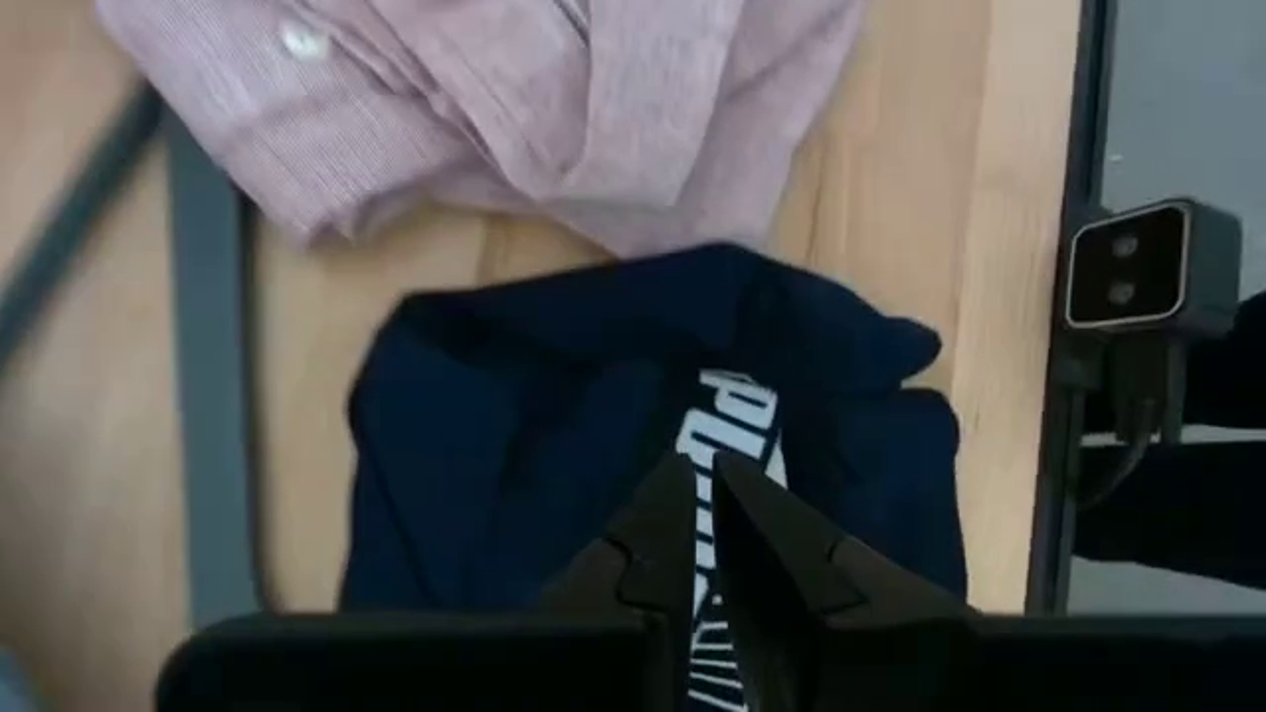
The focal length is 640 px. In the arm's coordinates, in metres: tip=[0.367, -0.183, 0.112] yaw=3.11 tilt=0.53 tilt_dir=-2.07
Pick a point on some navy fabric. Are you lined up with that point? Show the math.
Navy fabric: pixel (517, 408)
Spot straight below the gripper: (604, 461)
Gap right in the image ≈ -0.025 m
Gap up in the image ≈ 0.016 m
Image right, in the arm's axes = (cos(yaw), sin(yaw)) = (cos(3.11), sin(3.11)) = (-1.000, 0.032)
Image up, in the arm's axes = (-sin(yaw), cos(yaw)) = (-0.032, -1.000)
Move = gap right × image right + gap up × image up = -0.025 × (-1.000, 0.032) + 0.016 × (-0.032, -1.000) = (0.024, -0.017) m
Goal = tip + move = (0.367, -0.183) + (0.024, -0.017) = (0.391, -0.200) m
Distance to move = √(0.024² + (-0.017)²) = 0.029 m
Lined up (within 0.02 m)? 0.029 ≥ 0.02, so no
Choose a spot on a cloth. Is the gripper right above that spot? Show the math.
Cloth: pixel (604, 115)
Spot straight below the gripper: (604, 461)
Gap right in the image ≈ -0.005 m
Gap up in the image ≈ 0.094 m
Image right, in the arm's axes = (cos(yaw), sin(yaw)) = (cos(3.11), sin(3.11)) = (-1.000, 0.032)
Image up, in the arm's axes = (-sin(yaw), cos(yaw)) = (-0.032, -1.000)
Move = gap right × image right + gap up × image up = -0.005 × (-1.000, 0.032) + 0.094 × (-0.032, -1.000) = (0.002, -0.094) m
Goal = tip + move = (0.367, -0.183) + (0.002, -0.094) = (0.369, -0.277) m
Distance to move = √(0.002² + (-0.094)²) = 0.094 m
Lined up (within 0.02 m)? 0.094 ≥ 0.02, so no
